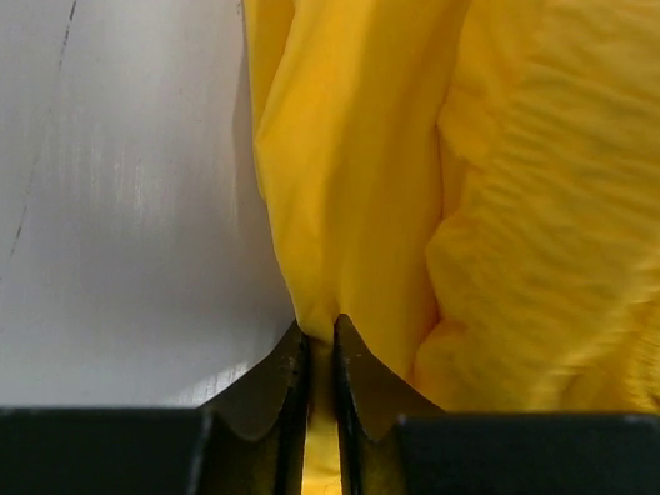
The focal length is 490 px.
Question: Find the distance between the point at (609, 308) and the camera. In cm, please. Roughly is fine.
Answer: Approximately 13 cm.

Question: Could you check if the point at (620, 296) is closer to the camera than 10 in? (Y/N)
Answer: Y.

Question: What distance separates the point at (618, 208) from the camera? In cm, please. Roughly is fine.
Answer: Approximately 13 cm.

